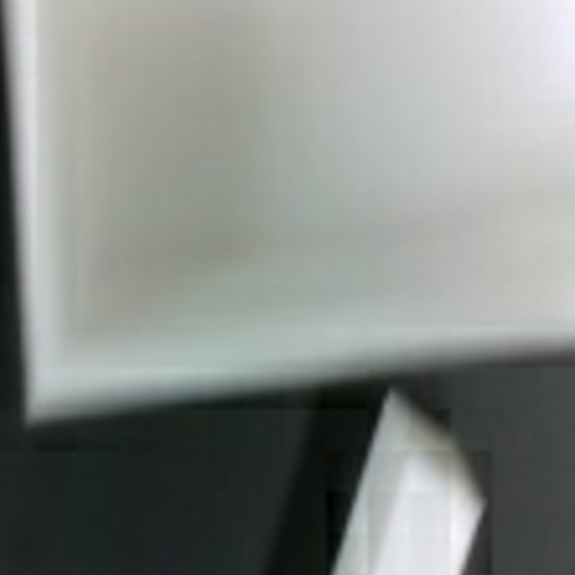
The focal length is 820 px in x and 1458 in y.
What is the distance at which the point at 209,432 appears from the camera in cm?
23.7

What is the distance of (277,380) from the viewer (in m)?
0.236

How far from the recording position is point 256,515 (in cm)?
24.1

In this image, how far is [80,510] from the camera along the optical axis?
237 mm

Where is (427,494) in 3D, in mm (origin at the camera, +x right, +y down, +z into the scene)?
(35, 30, 212)

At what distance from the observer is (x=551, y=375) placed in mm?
242

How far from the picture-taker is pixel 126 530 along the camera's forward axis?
23.8 cm

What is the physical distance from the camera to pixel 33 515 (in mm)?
236

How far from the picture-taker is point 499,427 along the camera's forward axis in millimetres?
243

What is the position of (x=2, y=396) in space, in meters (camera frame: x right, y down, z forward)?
(-0.083, 0.018, 0.231)

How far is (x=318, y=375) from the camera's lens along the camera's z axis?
23.7 cm

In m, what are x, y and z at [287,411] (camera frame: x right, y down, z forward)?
(0.000, 0.020, 0.238)
